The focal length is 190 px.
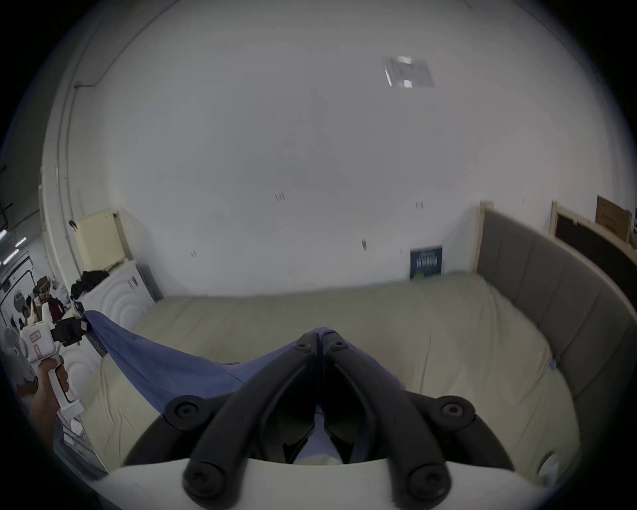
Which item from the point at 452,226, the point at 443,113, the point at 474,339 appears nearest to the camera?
the point at 474,339

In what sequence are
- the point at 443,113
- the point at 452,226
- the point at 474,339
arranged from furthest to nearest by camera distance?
the point at 452,226
the point at 443,113
the point at 474,339

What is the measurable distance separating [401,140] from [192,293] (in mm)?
1535

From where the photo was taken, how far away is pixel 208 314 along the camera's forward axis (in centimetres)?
83.6

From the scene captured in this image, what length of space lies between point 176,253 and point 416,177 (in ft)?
4.690

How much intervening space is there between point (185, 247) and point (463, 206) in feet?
5.056

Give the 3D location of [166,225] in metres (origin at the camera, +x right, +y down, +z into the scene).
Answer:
(-0.973, -0.186, 0.936)

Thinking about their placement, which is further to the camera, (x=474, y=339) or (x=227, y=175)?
(x=227, y=175)

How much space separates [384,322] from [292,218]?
57.6cm

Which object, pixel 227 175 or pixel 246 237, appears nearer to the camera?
pixel 227 175

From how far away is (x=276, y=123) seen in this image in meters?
0.661

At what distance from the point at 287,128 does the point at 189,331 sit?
3.340 ft

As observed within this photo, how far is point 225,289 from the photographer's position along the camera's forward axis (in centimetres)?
106.5

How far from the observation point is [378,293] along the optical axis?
2.537 ft

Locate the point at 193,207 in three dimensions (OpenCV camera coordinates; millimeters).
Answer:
(-683, -259, 863)

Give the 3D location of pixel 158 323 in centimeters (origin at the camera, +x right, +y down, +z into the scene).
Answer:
(-92.4, 39.6, 77.9)

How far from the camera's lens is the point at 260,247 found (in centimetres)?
91.4

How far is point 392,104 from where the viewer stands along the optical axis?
57.2 centimetres

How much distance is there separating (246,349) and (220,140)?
91.1 centimetres

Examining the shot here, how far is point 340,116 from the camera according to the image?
2.049 feet

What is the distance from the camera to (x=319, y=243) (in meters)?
0.869

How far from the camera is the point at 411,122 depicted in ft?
1.943

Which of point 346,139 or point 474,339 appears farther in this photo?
point 346,139
